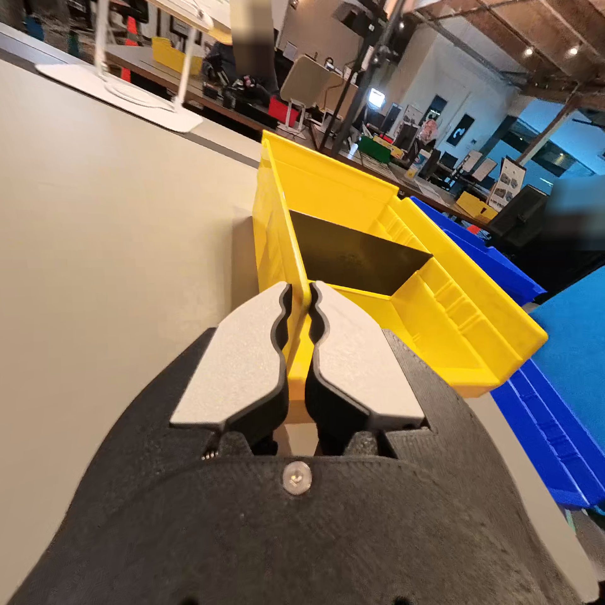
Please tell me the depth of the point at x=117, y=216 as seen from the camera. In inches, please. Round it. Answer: 10in
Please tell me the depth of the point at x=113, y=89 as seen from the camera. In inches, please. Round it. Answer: 18in
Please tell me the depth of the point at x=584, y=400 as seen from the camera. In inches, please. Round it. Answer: 17in
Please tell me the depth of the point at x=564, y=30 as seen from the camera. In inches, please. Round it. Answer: 169in
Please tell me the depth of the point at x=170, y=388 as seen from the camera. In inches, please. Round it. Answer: 3in
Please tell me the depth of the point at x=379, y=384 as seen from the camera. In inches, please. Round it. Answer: 3in
